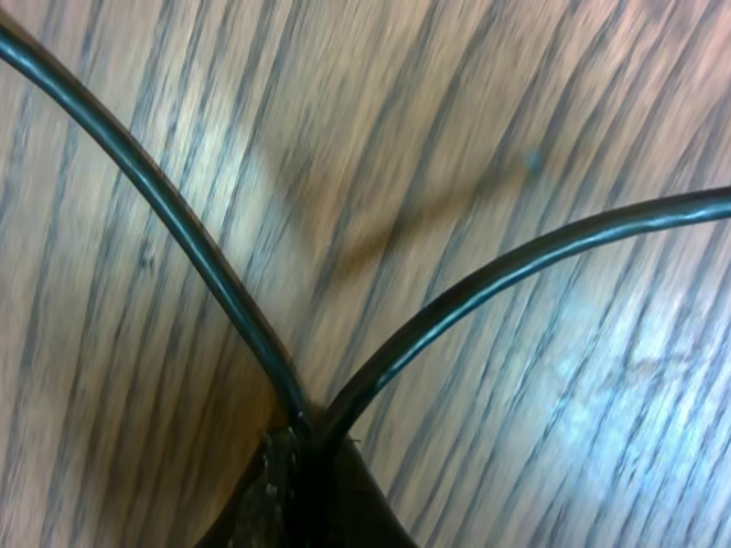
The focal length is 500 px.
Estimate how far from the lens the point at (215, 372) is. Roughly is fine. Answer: 9 cm
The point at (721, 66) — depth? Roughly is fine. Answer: 9 cm
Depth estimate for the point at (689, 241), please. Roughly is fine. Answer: 10 cm
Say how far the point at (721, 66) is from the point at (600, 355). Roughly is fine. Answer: 6 cm
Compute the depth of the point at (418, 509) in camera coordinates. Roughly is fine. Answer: 10 cm
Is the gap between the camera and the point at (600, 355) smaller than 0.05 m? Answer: no
